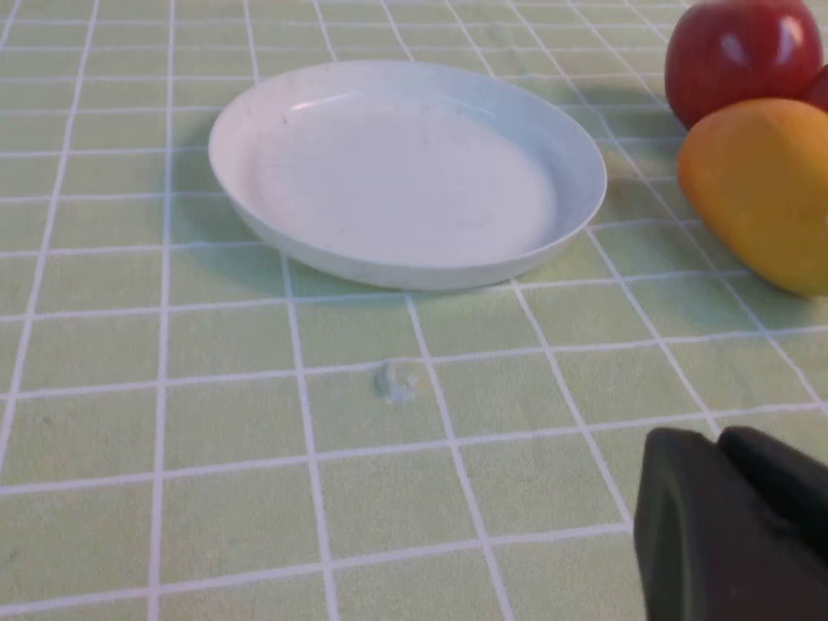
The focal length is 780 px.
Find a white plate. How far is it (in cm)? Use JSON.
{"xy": [406, 175], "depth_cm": 38.6}
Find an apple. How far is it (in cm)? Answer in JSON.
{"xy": [734, 51], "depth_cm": 39.4}
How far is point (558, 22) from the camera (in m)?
0.555
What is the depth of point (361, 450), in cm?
26.0
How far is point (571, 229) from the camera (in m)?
0.347
